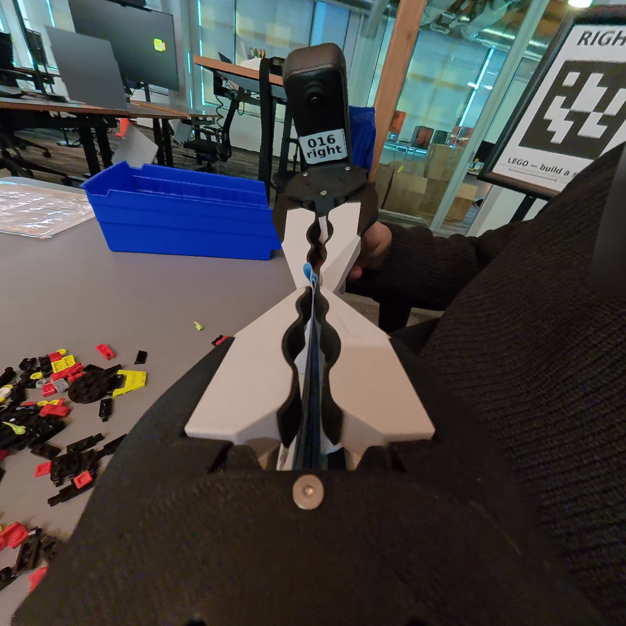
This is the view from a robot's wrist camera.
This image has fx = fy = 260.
**When you look at this photo, can you tell me which of the two, pixel (213, 130) or pixel (3, 430), is positioned farther away from the camera that took it? Answer in a sentence.**
That would be pixel (213, 130).

**how far away is pixel (568, 482) from the camera in this shot
Tell me briefly.**
Around 13.1 cm.

**Tell me: pixel (139, 43) or pixel (303, 255), which is nearer the camera? Answer in a sentence.**
Pixel (303, 255) is closer.

**For this image, determine the depth of pixel (492, 356). Tell me briefly.**
Approximately 19.3 cm.

**How far from the camera would you say pixel (172, 456) is? Tell me briefly.**
5.9 cm, roughly.

